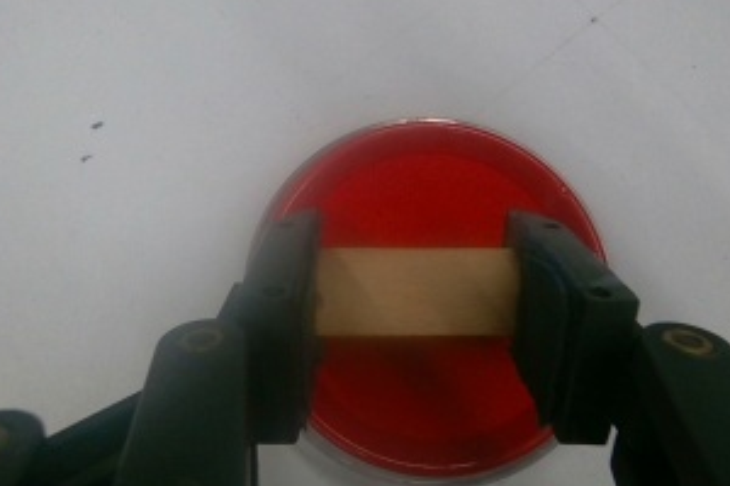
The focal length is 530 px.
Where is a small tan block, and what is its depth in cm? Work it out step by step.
Location: (414, 290)
Edge pixels: (416, 249), (416, 336)
Span in pixels = 336 - 249 = 87 px
Actual span: about 1.4 cm
Depth = focal length * actual span / span in pixels = 530 * 1.4 / 87 = 8.5 cm
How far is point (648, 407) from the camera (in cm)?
6.2
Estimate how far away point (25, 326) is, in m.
0.12
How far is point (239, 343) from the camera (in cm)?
6.8
